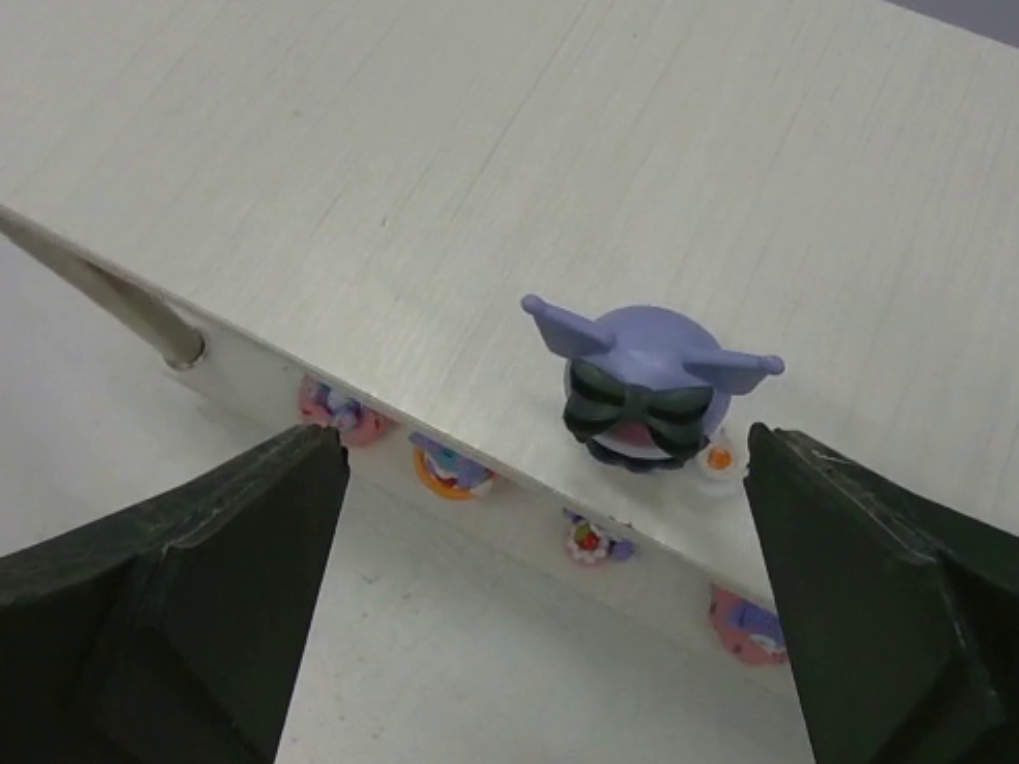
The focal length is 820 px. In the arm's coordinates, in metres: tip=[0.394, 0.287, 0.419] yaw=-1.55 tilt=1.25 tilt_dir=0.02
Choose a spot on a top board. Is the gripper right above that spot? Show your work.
Top board: at (510, 73)
Going straight down, the gripper lands at: (534, 466)
Offset right in the picture: about -0.008 m
Offset up in the picture: about 0.127 m
Picture right, in the arm's axes = (cos(yaw), sin(yaw)) = (cos(-1.55), sin(-1.55)) = (0.021, -1.000)
Picture up, in the arm's axes = (-sin(yaw), cos(yaw)) = (1.000, 0.021)
Move = offset right * picture right + offset up * picture up = -0.008 * (0.021, -1.000) + 0.127 * (1.000, 0.021) = (0.127, 0.011) m
Goal = tip + move = (0.394, 0.287) + (0.127, 0.011) = (0.521, 0.298) m
Length of the move = sqrt(0.127^2 + 0.011^2) = 0.127 m
Lined up (within 0.02 m)? 0.127 >= 0.02, so no
